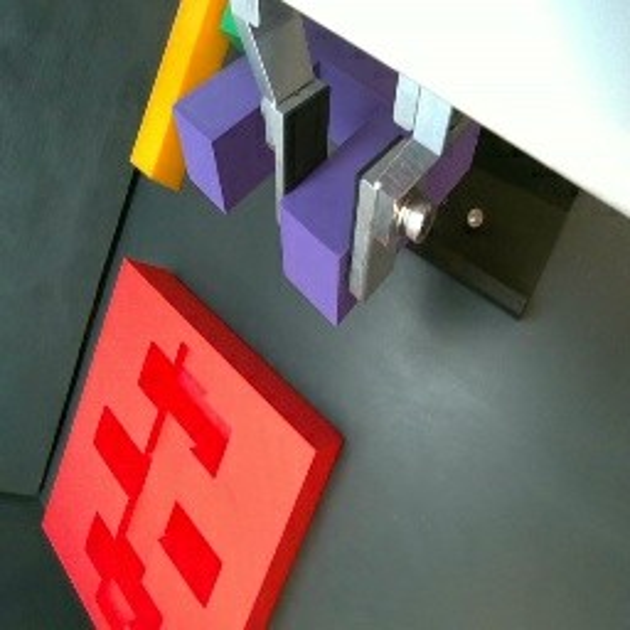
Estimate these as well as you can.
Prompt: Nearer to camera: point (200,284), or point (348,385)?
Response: point (348,385)

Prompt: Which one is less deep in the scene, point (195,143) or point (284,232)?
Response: point (284,232)

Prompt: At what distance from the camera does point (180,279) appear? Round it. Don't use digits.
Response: forty centimetres

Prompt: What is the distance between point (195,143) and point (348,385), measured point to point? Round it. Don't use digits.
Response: eighteen centimetres

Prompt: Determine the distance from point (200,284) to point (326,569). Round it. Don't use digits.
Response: twenty-three centimetres

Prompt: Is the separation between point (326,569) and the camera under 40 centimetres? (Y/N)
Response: Y

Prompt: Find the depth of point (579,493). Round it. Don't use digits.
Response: twenty-three centimetres

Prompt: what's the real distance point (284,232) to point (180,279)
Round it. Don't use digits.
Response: twenty-seven centimetres

